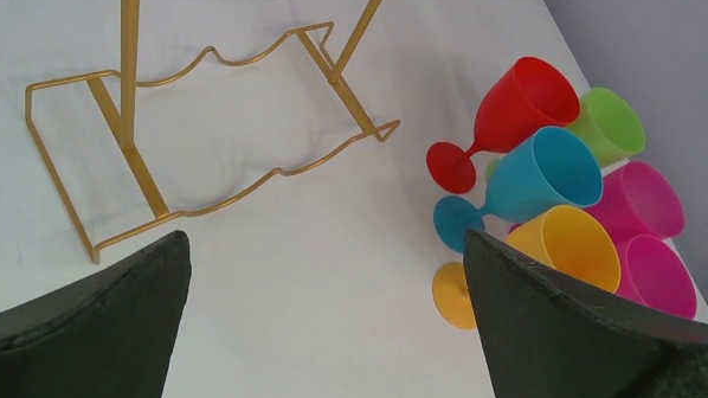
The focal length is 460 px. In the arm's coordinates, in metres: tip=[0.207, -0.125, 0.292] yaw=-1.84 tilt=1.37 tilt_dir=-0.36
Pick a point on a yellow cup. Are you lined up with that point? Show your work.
Yellow cup: at (564, 238)
Where the gripper would land if lowered straight down: (198, 354)
Offset right in the picture ≈ 0.301 m
Offset up in the picture ≈ 0.098 m
Picture right, in the arm's axes = (cos(yaw), sin(yaw)) = (cos(-1.84), sin(-1.84)) = (-0.266, -0.964)
Picture up, in the arm's axes = (-sin(yaw), cos(yaw)) = (0.964, -0.266)
Move = offset right × picture right + offset up × picture up = 0.301 × (-0.266, -0.964) + 0.098 × (0.964, -0.266) = (0.014, -0.316) m
Goal = tip + move = (0.207, -0.125) + (0.014, -0.316) = (0.221, -0.441) m
Length of the move = √(0.014² + (-0.316)²) = 0.316 m
Lined up (within 0.02 m)? 0.316 ≥ 0.02, so no
